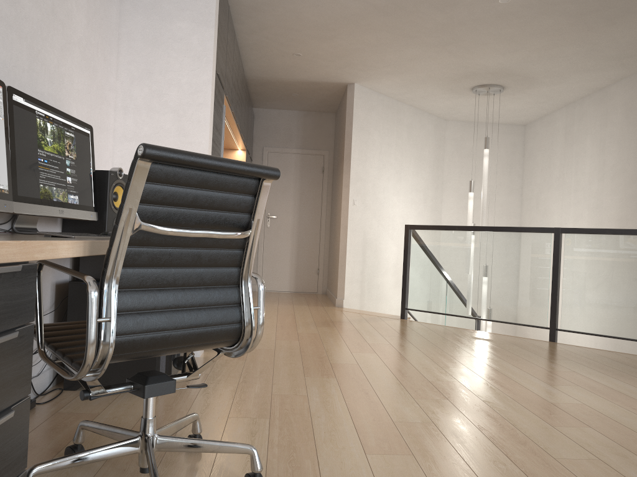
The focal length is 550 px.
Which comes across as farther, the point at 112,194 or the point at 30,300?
the point at 112,194

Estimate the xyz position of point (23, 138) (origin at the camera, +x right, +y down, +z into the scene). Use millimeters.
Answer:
(-1102, -373, 2059)

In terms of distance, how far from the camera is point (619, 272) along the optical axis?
4.50m

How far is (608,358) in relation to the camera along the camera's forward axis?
416cm

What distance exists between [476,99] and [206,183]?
625 cm

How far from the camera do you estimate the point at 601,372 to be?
11.9ft

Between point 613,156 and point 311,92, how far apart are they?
3.62m

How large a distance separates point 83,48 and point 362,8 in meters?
2.41

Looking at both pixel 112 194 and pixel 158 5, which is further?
pixel 158 5

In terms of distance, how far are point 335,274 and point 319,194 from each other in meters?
1.63

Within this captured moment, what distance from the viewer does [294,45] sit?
5.42 metres

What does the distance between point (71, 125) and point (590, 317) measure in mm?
4190

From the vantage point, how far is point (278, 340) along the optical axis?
4.27 metres

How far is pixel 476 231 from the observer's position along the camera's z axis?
17.5 ft

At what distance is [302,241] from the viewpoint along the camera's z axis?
816 cm

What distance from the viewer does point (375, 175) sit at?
699 cm

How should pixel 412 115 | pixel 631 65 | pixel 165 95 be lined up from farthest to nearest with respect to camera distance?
pixel 412 115 → pixel 631 65 → pixel 165 95

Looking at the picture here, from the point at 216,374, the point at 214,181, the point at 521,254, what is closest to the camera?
the point at 214,181

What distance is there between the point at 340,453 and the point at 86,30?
2.50m

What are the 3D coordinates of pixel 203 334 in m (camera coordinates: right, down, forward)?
(-0.34, 0.28, 1.61)

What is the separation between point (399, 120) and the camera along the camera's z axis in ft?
24.2

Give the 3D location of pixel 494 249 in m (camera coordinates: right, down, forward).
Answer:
(1.66, 0.10, 5.21)

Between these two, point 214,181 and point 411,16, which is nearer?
point 214,181
